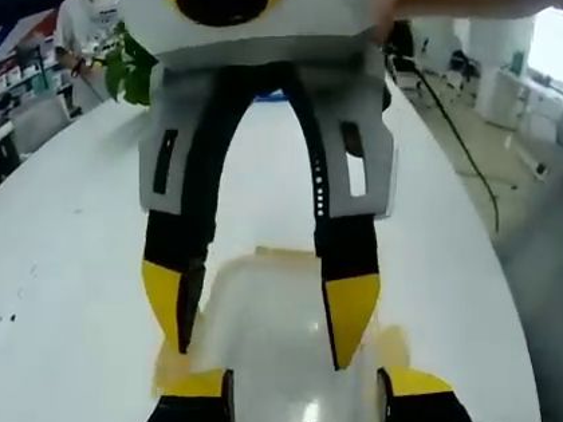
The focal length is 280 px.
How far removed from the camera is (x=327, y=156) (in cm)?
10.5

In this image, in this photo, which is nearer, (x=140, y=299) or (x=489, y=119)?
(x=140, y=299)

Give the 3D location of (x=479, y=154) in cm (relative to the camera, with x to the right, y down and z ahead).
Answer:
(176.6, -55.8, 209.1)

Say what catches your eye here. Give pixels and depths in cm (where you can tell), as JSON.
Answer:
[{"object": "clear container", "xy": [283, 413]}, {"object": "potted plant", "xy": [129, 63], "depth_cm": 48.2}, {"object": "big white table", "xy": [42, 318]}]

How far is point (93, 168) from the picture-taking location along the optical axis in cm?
50.1

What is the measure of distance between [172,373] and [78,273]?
0.635 ft

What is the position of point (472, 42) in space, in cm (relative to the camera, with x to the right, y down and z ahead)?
(247.0, -237.6, 268.0)

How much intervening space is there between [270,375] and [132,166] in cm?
44.5

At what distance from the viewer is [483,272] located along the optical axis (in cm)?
25.0

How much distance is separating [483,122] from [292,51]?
380.6 cm

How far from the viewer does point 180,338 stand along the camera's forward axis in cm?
13.0

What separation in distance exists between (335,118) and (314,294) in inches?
7.32

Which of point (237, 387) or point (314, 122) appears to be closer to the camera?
point (314, 122)

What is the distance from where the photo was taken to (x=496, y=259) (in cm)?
26.2

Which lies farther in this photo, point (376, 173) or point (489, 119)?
point (489, 119)

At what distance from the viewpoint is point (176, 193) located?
11.4cm

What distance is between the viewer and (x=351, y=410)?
6.51 inches

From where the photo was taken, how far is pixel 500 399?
143mm
